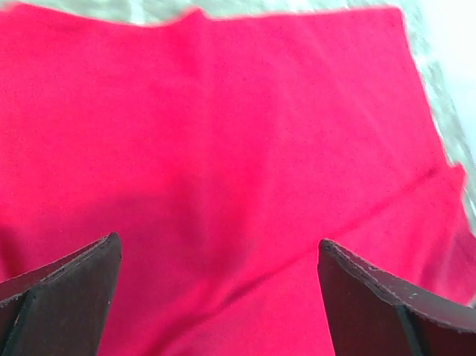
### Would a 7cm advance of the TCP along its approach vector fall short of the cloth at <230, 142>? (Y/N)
Y

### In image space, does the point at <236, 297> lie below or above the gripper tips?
below

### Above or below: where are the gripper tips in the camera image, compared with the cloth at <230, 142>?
below

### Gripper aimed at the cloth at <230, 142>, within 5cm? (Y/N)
Y

